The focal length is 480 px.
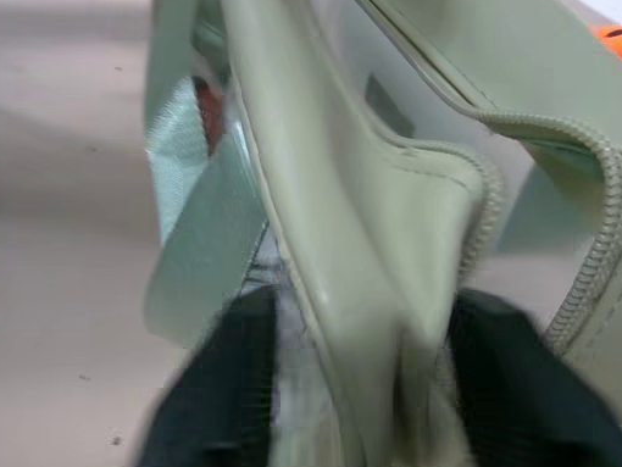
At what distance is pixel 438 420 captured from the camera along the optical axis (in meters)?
0.084

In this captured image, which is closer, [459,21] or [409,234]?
[409,234]

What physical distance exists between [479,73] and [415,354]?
0.079 metres

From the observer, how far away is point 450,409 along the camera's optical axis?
3.31 inches

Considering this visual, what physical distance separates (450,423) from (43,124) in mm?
284

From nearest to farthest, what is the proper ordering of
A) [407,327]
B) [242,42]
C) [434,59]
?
[407,327]
[242,42]
[434,59]

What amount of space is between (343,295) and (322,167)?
26mm

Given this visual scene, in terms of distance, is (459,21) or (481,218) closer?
(481,218)

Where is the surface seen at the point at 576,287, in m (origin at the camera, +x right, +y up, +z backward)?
(0.044, -0.009, -0.079)

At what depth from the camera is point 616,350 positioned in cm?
8.4

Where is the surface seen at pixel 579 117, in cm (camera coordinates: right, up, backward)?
(5.7, 2.4, -10.1)

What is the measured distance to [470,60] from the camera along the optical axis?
0.412 ft

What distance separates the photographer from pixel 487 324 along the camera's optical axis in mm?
76

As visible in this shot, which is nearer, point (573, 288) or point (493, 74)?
point (573, 288)

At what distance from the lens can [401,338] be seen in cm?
7.7

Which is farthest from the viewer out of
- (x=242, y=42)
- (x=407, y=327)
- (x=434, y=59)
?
(x=434, y=59)

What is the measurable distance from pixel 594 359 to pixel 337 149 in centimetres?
6.0

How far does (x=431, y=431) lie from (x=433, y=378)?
0.034ft

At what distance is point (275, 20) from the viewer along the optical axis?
10.1cm

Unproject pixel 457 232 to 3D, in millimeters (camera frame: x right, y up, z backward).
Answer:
(27, 0, -88)

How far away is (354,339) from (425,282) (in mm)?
18

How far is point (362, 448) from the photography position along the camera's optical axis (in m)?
0.074

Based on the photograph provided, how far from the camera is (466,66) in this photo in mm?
126
